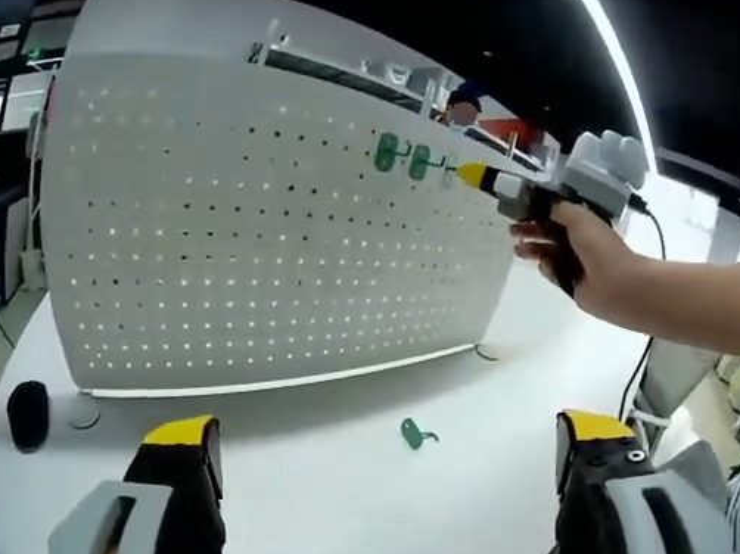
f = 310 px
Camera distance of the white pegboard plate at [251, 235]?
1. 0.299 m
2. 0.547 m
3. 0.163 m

1.

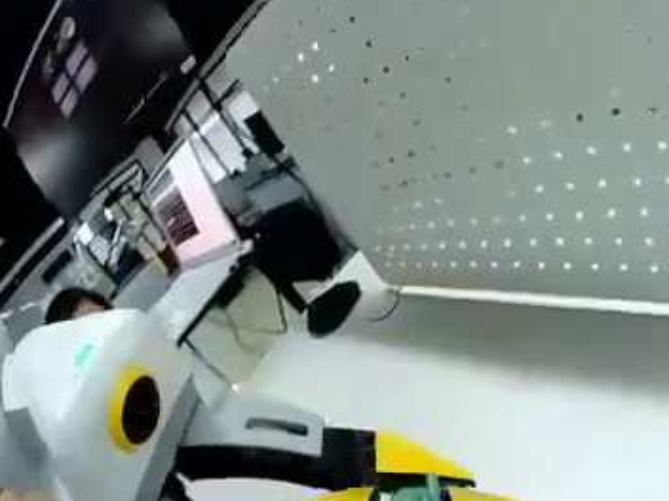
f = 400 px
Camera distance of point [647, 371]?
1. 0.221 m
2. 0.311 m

1.

